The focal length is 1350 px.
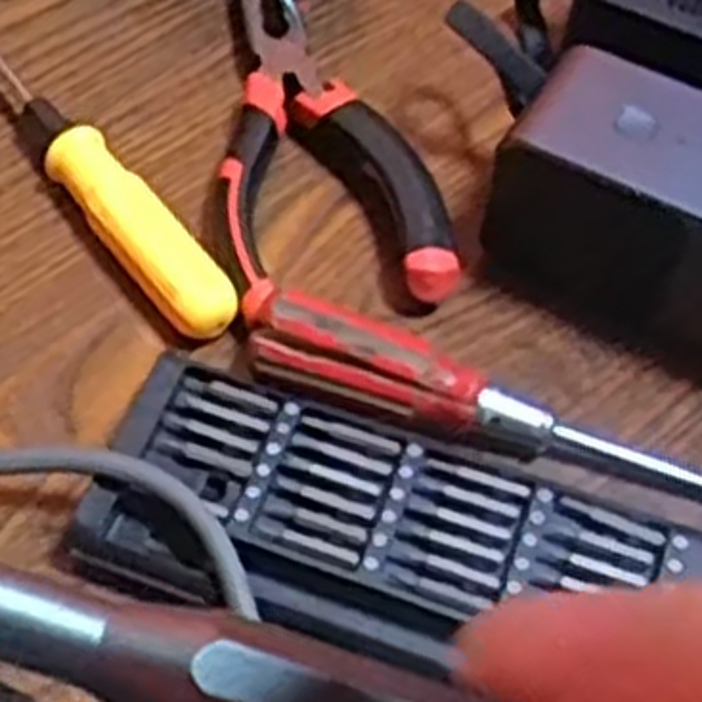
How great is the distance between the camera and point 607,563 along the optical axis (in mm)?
352

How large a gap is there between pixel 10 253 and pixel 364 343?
119 millimetres

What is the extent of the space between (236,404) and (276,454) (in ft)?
0.063

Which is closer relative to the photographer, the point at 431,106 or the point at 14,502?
the point at 14,502

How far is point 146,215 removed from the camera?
1.306ft

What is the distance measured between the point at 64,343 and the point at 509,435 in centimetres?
13.1

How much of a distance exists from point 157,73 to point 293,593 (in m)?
0.201

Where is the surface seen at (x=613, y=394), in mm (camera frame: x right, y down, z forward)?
(75, 12, 396)

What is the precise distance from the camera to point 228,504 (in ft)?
1.154

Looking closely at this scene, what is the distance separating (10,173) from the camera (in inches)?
16.85

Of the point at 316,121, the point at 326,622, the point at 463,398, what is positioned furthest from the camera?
the point at 316,121

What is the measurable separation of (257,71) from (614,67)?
0.119 metres

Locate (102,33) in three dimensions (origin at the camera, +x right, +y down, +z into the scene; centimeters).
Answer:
(-8.7, -11.2, 46.7)

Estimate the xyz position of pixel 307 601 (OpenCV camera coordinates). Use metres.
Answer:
(-0.011, 0.062, 0.340)

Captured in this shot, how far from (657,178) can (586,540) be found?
0.324ft

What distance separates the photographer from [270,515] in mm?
352

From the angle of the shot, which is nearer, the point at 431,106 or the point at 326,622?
the point at 326,622

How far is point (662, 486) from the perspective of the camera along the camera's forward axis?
0.376 metres

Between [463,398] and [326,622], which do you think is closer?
[326,622]

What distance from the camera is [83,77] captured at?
452 millimetres

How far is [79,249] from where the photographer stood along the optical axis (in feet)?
1.345

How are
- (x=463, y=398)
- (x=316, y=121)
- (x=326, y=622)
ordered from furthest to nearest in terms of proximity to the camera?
(x=316, y=121) > (x=463, y=398) > (x=326, y=622)

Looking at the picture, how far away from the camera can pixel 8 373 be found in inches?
15.16
